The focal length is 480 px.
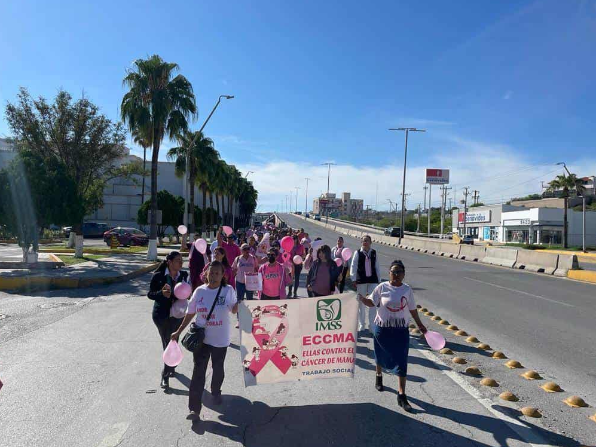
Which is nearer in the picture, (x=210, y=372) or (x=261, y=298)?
(x=210, y=372)

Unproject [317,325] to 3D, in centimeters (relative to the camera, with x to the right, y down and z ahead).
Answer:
(23, 119, 554)

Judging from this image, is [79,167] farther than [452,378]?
Yes

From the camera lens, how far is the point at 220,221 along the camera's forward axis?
66208 mm

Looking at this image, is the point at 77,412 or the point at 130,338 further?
the point at 130,338

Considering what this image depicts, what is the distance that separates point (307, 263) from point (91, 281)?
27.5 ft

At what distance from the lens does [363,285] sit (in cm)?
856

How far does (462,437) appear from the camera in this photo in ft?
14.2

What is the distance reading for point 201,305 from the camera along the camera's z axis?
15.8 ft

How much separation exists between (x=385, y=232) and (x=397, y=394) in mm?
61103

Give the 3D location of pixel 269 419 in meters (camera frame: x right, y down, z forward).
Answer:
(-0.28, 1.95, 4.74)

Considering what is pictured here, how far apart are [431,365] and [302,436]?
3000mm

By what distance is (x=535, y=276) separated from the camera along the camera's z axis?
66.7 ft

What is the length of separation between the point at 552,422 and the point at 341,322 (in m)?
2.35

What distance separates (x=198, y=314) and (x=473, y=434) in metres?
2.84

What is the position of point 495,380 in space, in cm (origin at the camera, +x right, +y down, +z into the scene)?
(249, 199, 601)

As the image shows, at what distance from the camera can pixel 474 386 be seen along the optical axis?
5.80m

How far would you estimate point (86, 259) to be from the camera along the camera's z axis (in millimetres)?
22690

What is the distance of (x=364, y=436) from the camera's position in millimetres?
4315

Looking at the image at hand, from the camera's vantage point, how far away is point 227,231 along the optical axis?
13.2 metres

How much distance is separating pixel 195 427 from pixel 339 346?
1890mm

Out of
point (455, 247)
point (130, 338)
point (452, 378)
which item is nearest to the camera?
point (452, 378)

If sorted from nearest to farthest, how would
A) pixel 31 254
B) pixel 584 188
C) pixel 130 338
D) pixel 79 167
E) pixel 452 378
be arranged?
pixel 452 378, pixel 130 338, pixel 31 254, pixel 79 167, pixel 584 188
